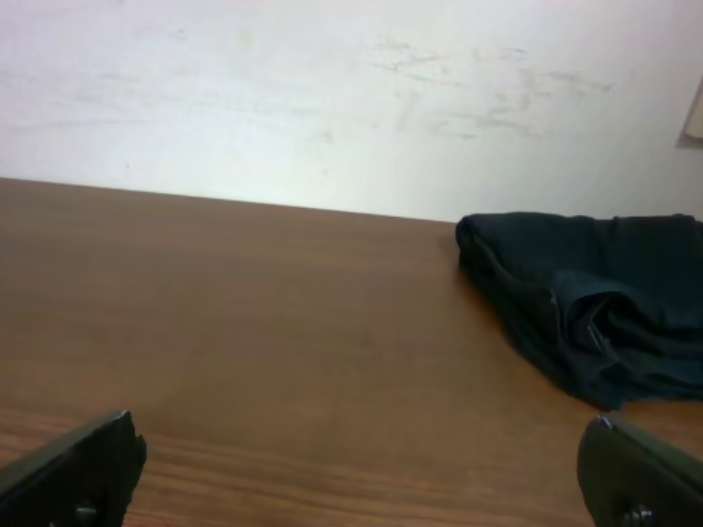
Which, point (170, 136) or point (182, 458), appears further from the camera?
point (170, 136)

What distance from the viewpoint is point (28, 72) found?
0.587 meters

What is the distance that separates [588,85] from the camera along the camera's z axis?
52.8cm

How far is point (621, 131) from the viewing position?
0.547 meters

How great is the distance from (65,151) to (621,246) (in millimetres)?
680

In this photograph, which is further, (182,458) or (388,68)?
(388,68)

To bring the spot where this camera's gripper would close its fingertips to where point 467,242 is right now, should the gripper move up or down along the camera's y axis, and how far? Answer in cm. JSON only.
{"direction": "up", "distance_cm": 5.7}

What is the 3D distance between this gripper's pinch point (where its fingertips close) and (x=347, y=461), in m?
0.216

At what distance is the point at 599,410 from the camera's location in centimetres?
34.4

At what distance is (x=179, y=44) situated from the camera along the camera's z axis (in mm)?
554

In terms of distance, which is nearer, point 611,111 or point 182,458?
point 182,458

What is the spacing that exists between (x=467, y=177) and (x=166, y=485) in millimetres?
471

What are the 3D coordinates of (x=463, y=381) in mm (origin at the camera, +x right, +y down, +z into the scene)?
(86, 90, 362)

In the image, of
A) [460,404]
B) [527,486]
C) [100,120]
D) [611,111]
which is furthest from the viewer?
[100,120]

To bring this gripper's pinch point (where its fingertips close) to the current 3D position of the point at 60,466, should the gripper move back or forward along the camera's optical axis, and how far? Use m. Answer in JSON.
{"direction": "back", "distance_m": 0.024}

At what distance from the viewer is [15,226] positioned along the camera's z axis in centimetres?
53.7

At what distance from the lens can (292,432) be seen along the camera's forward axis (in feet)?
1.017

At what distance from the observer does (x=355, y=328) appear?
41.2 cm

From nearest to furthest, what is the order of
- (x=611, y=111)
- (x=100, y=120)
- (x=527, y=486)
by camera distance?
(x=527, y=486) → (x=611, y=111) → (x=100, y=120)

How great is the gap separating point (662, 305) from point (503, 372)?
14.4 cm

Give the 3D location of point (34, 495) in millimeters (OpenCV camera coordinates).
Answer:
(-44, 32, 66)

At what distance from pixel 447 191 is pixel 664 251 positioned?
251 mm

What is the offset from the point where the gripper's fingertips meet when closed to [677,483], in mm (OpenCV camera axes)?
(45, -3, -28)

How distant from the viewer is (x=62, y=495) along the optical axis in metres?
0.072

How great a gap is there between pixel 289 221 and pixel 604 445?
1.735 feet

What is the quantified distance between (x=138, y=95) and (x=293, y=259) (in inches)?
11.64

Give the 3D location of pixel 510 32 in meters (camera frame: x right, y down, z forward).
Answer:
(0.174, -0.252, 0.512)
